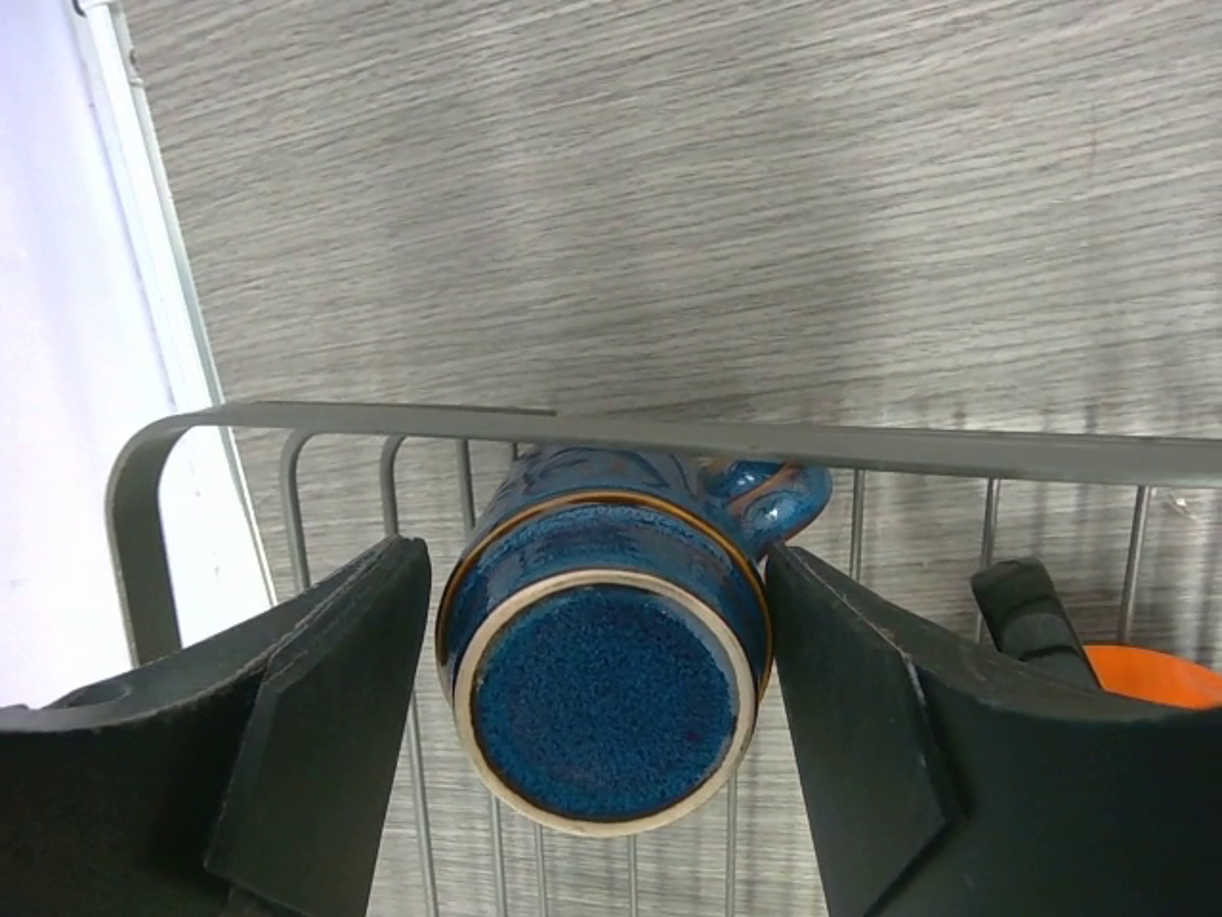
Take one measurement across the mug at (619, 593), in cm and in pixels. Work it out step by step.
Physical span ≈ 7.1 cm
Edges: (545, 824), (665, 455)
Apparent span = sqrt((665 - 545)^2 + (824 - 455)^2) = 388 px
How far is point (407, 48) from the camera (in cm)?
21.0
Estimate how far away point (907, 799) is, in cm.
8.2
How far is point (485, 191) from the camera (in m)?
0.21
